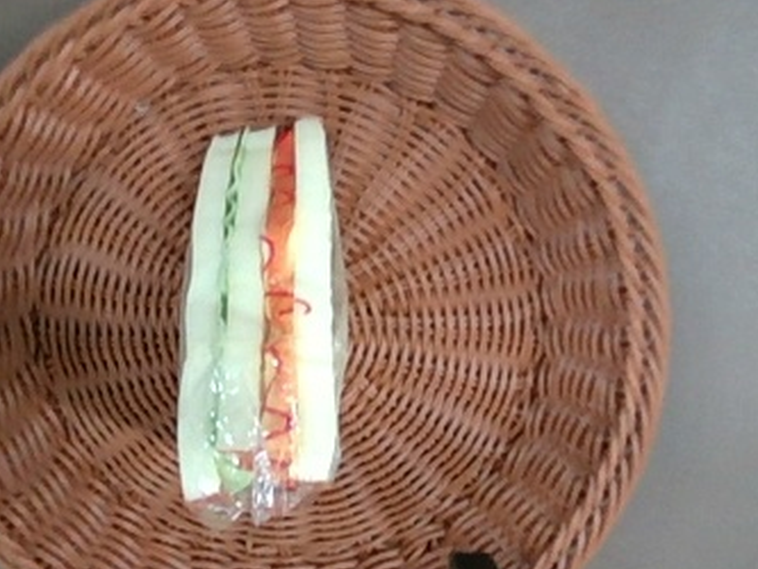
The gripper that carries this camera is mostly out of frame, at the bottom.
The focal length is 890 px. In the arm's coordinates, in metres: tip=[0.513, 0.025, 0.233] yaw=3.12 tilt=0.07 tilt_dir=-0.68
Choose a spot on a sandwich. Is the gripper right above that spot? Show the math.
Sandwich: pixel (265, 335)
Going straight down, the gripper lands at: (285, 406)
Offset right in the image ≈ -0.008 m
Offset up in the image ≈ 0.020 m
Image right, in the arm's axes = (cos(yaw), sin(yaw)) = (cos(3.12), sin(3.12)) = (-1.000, 0.022)
Image up, in the arm's axes = (-sin(yaw), cos(yaw)) = (-0.022, -1.000)
Move = offset right * image right + offset up * image up = -0.008 * (-1.000, 0.022) + 0.020 * (-0.022, -1.000) = (0.008, -0.020) m
Target = tip + move = (0.513, 0.025) + (0.008, -0.020) = (0.521, 0.005) m
Length of the move = sqrt(0.008^2 + (-0.020)^2) = 0.022 m
Lined up (within 0.02 m)? 0.022 >= 0.02, so no
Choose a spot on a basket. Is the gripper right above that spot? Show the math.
Basket: pixel (28, 340)
Going straight down, the gripper lands at: (285, 406)
Offset right in the image ≈ -0.121 m
Offset up in the image ≈ 0.001 m
Image right, in the arm's axes = (cos(yaw), sin(yaw)) = (cos(3.12), sin(3.12)) = (-1.000, 0.022)
Image up, in the arm's axes = (-sin(yaw), cos(yaw)) = (-0.022, -1.000)
Move = offset right * image right + offset up * image up = -0.121 * (-1.000, 0.022) + 0.001 * (-0.022, -1.000) = (0.121, -0.004) m
Target = tip + move = (0.513, 0.025) + (0.121, -0.004) = (0.634, 0.021) m
Length of the move = sqrt(0.121^2 + (-0.004)^2) = 0.121 m
Lined up (within 0.02 m)? 0.121 >= 0.02, so no
